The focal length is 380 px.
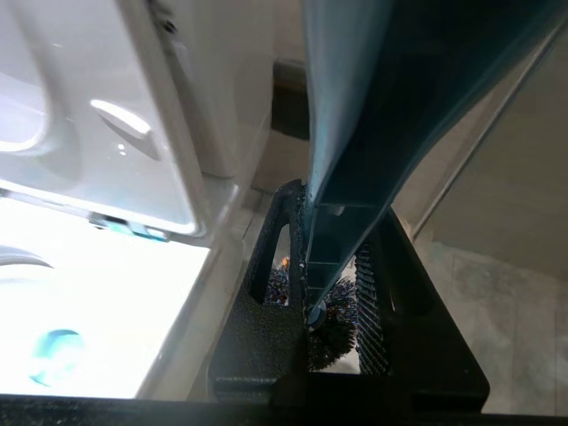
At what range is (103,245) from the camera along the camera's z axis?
449 millimetres

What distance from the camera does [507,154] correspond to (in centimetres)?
64.3

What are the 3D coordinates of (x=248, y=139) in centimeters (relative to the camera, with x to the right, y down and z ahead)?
(-4.5, -9.4, 48.7)

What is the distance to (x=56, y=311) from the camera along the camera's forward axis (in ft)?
1.636

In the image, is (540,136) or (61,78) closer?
(61,78)

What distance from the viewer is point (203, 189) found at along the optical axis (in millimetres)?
411

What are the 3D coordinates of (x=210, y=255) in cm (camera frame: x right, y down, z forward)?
(-8.6, 5.1, 45.4)

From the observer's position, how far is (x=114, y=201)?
1.403 ft

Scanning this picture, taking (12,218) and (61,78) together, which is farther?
(12,218)

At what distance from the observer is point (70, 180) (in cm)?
41.6

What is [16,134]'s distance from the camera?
1.246 feet

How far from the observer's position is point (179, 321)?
0.422m

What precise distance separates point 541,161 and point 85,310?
713 mm

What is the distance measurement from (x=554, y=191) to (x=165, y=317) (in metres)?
0.678

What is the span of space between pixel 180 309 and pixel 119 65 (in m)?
0.255

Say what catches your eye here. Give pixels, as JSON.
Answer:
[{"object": "toilet brush handle", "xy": [385, 89]}]

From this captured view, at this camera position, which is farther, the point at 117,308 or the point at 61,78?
the point at 117,308

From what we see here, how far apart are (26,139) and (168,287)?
8.15 inches
